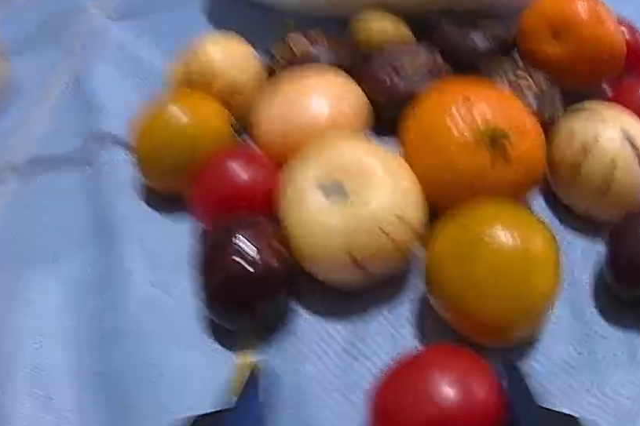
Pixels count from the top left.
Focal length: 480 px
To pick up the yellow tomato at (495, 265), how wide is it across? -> ~3.4 cm.
